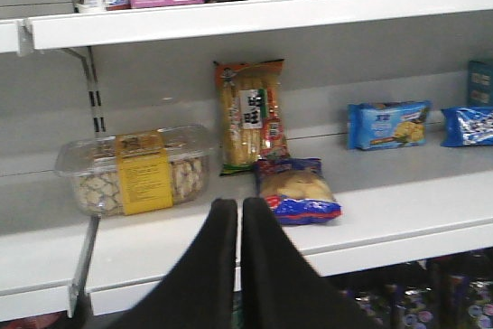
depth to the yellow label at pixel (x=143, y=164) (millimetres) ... 633
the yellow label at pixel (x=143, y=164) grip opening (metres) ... 0.07
